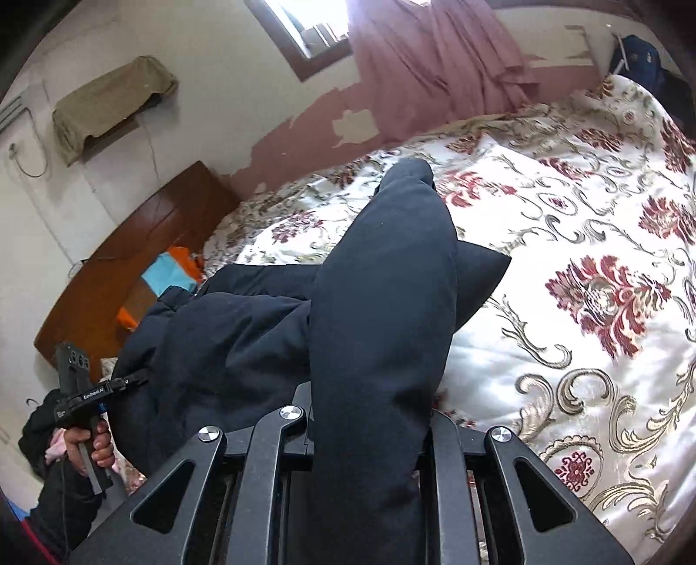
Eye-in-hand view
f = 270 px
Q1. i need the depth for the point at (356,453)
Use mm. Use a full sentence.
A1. The distance from the camera to the point at (356,453) is 65 mm.

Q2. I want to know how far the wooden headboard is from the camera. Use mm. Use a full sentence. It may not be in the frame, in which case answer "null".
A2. The scene depth at the wooden headboard is 1045 mm.

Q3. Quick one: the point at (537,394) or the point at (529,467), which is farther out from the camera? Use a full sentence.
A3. Seen from the camera, of the point at (529,467) and the point at (537,394) the further one is the point at (537,394).

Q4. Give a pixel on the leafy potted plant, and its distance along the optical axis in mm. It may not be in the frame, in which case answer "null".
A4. null

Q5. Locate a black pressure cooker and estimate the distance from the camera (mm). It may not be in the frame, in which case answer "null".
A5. null

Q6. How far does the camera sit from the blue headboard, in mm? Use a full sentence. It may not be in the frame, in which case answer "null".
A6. null

